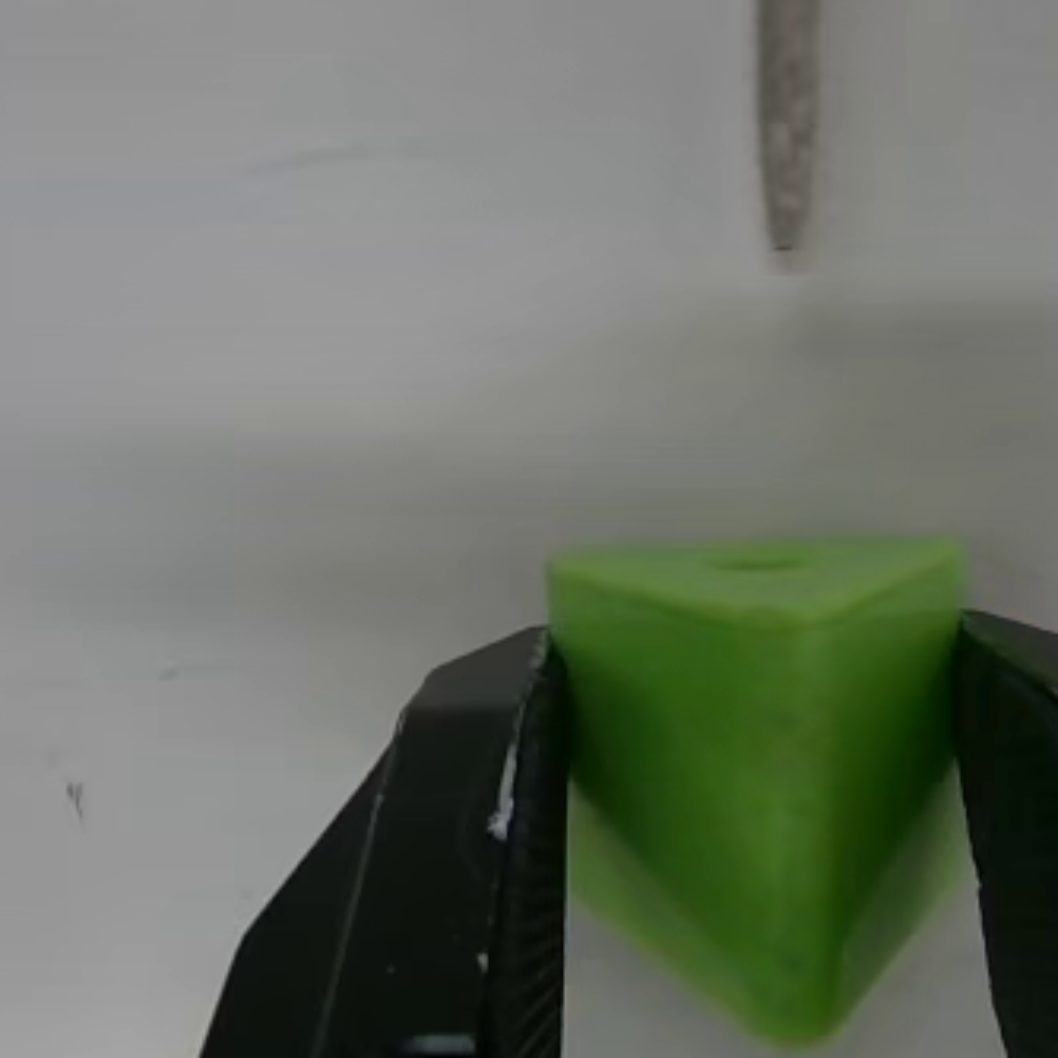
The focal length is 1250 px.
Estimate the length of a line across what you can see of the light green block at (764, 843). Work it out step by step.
Physical span ~ 3.5 cm
Edges: (757, 544), (770, 1041)
Span in the image = sqrt((770 - 757)**2 + (1041 - 544)**2) = 497 px
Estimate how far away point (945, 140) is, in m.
0.092
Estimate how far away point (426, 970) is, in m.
0.061
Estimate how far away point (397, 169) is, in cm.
9.7
